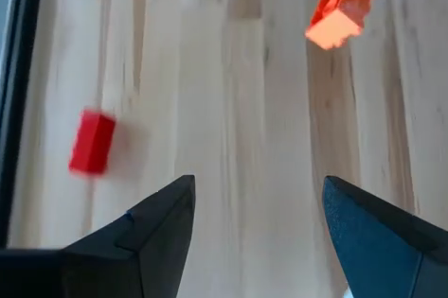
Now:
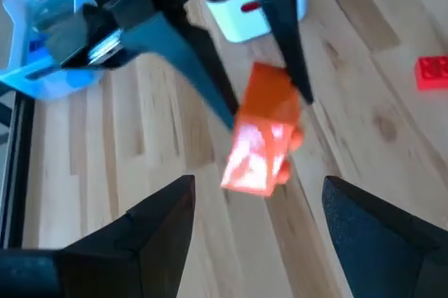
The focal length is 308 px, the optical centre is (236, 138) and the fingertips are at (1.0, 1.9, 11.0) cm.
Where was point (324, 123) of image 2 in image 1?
[398, 4]
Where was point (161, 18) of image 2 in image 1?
out of view
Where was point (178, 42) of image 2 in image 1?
out of view
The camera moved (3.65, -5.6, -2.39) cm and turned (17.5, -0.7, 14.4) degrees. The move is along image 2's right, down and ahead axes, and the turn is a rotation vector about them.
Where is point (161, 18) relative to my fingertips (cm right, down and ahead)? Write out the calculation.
In image 1: out of view, so can't triangulate
Depth: about 15.3 cm
Right of the camera = (x - centre x) * depth / focal length = (161 - 236) * 15.3 / 308 = -3.7 cm
Down from the camera = (y - centre y) * depth / focal length = (18 - 138) * 15.3 / 308 = -6.0 cm
From the fingertips = (right, down, depth) - fingertips = (-3.7, -6.0, 15.3) - (1.0, 1.9, 11.0) = (-4.7, -7.9, 4.3) cm
If I closed now, would that point be between the fingertips? no
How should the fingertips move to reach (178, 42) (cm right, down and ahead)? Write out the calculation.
In image 1: out of view, so can't triangulate
Depth: about 15.8 cm
Right of the camera = (x - centre x) * depth / focal length = (178 - 236) * 15.8 / 308 = -3.0 cm
Down from the camera = (y - centre y) * depth / focal length = (42 - 138) * 15.8 / 308 = -4.9 cm
From the fingertips = (right, down, depth) - fingertips = (-3.0, -4.9, 15.8) - (1.0, 1.9, 11.0) = (-4.0, -6.8, 4.8) cm
If I closed now, would that point be between the fingertips? no
